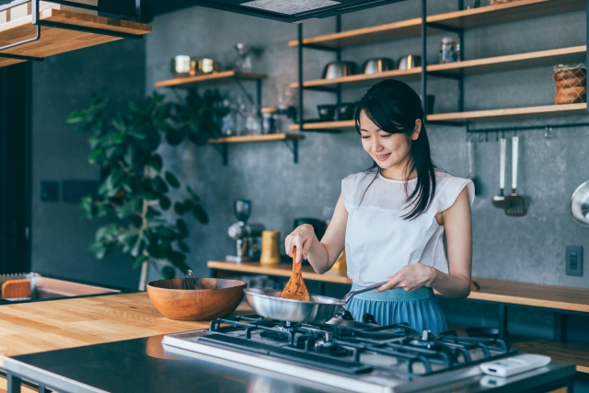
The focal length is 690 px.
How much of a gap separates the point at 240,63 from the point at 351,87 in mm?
1014

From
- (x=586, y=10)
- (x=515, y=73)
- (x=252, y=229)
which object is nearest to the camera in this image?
(x=586, y=10)

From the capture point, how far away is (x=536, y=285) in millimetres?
3502

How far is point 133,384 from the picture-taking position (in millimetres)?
1259

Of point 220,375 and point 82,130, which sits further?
point 82,130

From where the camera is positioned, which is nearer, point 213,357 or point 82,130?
point 213,357

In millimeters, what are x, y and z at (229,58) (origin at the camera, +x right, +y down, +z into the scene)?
(-490, -1043, 5246)

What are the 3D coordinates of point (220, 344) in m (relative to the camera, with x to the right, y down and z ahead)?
(-0.16, 0.32, 1.50)

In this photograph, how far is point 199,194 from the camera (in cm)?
555

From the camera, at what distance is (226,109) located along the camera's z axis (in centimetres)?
498

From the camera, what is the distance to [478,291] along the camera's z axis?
3260 mm

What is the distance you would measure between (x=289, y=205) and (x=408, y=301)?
286 centimetres

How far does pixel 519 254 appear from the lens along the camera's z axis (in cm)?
367

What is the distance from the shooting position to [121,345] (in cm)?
159

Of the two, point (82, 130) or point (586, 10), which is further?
point (82, 130)

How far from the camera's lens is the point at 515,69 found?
3.66m

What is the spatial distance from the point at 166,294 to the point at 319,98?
9.53ft

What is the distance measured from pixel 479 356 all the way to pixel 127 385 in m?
0.70

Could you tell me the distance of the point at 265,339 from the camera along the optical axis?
1544 mm

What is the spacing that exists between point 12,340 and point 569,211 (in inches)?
107

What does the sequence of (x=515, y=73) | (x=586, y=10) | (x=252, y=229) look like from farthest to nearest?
(x=252, y=229)
(x=515, y=73)
(x=586, y=10)

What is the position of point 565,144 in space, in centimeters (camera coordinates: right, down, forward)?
(136, -26, 349)

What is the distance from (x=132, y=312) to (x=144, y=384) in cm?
91
